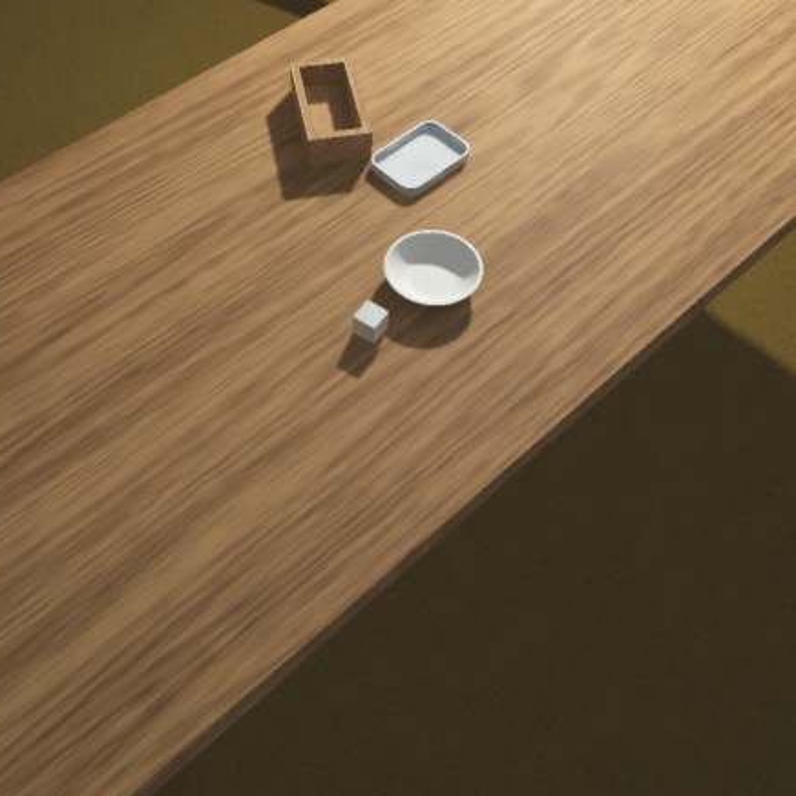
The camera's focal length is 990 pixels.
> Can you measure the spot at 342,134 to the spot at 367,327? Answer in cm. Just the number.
24
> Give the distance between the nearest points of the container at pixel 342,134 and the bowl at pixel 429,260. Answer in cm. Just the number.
13
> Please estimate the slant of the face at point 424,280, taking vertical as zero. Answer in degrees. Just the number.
90
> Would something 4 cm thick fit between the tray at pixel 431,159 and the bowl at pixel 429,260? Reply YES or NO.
YES
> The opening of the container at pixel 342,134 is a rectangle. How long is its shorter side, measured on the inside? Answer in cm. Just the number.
5
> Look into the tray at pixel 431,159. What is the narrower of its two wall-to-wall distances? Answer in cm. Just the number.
6
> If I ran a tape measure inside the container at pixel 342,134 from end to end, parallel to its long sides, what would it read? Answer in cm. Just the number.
11
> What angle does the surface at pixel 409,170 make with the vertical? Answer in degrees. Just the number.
89
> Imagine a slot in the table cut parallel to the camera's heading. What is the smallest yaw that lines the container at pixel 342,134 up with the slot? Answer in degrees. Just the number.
16
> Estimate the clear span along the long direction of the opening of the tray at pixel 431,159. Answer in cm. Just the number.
9
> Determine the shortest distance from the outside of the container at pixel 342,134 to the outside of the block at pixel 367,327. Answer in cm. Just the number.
21
